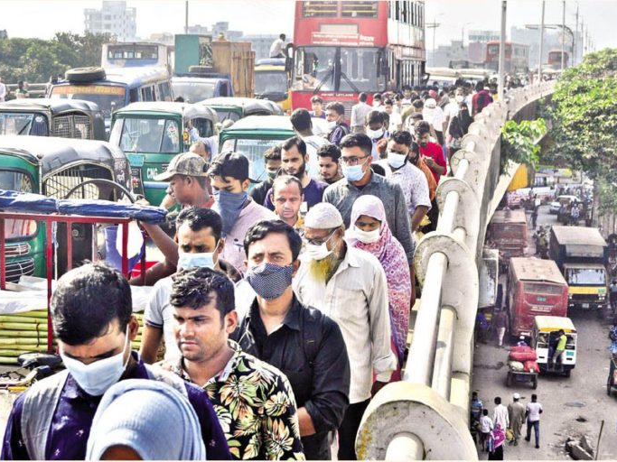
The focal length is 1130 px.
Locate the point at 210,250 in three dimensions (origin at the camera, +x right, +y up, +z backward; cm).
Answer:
(-42, -8, -486)

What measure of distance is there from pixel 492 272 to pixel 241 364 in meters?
22.5

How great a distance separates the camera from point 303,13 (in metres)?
27.4

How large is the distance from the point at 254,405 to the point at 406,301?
8.70 feet

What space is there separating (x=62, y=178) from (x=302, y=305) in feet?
25.4

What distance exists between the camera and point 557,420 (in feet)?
138

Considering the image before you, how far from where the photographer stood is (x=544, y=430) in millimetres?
41324

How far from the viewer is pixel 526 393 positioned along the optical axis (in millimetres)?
44480

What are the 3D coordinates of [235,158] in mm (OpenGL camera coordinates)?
(-427, 425, -6579)

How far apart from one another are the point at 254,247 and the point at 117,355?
1665 mm

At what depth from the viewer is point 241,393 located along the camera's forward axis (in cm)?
341

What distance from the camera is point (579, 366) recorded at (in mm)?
49602

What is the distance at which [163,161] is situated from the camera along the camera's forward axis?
16186mm

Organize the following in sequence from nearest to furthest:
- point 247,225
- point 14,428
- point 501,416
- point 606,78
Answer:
point 14,428
point 247,225
point 501,416
point 606,78

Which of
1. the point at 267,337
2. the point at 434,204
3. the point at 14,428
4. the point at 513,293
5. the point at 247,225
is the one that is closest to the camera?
the point at 14,428

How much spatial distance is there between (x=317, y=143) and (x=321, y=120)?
3.58m

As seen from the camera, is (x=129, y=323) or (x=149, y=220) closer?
(x=129, y=323)

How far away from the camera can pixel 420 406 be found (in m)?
3.61

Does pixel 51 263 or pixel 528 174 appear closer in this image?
pixel 51 263

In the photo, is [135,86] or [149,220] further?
[135,86]

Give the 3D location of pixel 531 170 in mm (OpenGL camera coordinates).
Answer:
(8007, 2188, -40506)

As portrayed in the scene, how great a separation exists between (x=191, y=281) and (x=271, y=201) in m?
3.96

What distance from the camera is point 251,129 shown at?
14151mm
